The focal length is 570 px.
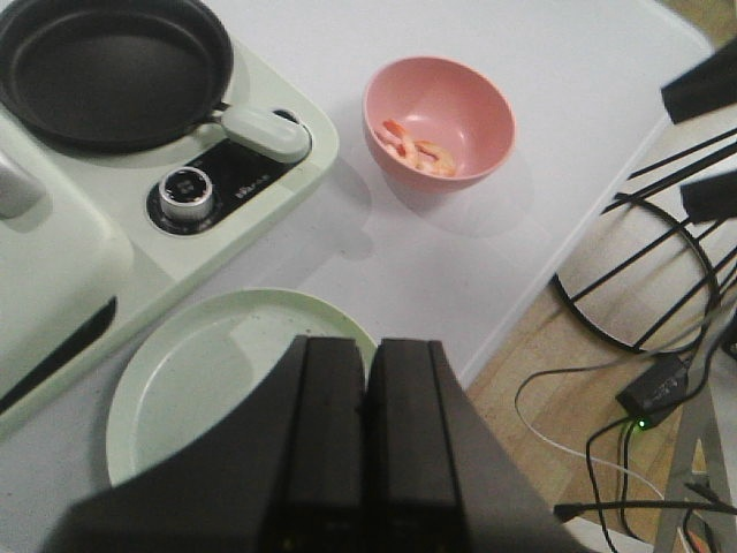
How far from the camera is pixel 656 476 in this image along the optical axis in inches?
53.16

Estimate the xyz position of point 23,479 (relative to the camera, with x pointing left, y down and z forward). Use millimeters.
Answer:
(207, 136, 344)

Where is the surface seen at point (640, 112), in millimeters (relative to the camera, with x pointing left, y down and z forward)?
(-296, -153, 624)

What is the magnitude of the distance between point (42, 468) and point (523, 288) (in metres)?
0.37

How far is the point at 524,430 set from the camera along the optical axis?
4.329 ft

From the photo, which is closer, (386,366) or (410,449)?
(410,449)

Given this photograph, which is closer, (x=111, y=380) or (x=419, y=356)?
(x=419, y=356)

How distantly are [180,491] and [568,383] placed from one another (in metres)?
1.46

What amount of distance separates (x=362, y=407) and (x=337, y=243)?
14.89 inches

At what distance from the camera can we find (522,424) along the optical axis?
1.32m

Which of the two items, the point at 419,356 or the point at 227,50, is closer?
the point at 419,356

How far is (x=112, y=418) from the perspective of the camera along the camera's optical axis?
352 millimetres

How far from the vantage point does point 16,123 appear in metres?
0.38

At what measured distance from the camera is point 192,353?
1.295ft

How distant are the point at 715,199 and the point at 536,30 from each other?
44.6cm

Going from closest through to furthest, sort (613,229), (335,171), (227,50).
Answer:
(227,50)
(335,171)
(613,229)

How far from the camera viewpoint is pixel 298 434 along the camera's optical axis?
0.08 meters

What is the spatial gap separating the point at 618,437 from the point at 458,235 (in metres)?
1.11

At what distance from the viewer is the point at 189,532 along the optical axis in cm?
6.0

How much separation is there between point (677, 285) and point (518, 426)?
679mm

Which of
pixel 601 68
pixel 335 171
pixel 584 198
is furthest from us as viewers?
pixel 601 68

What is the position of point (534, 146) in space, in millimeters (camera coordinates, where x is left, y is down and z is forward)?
(-165, -106, 567)

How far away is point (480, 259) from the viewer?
492mm
